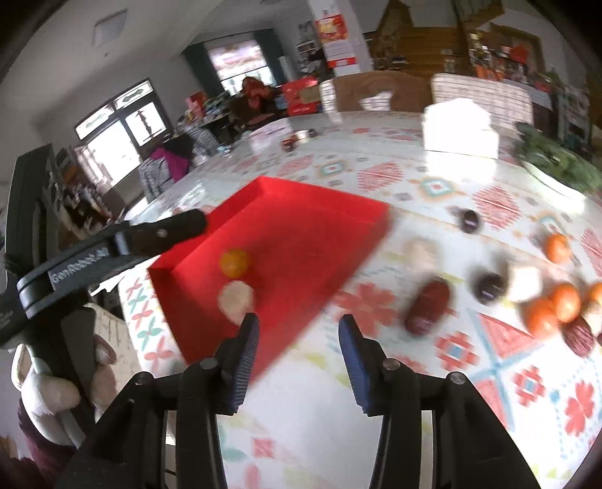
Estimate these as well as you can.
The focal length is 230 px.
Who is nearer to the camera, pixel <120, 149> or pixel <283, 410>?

pixel <283, 410>

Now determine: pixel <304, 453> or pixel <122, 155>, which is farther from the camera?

pixel <122, 155>

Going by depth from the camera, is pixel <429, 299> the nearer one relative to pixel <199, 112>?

yep

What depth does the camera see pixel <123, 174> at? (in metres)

3.51 meters

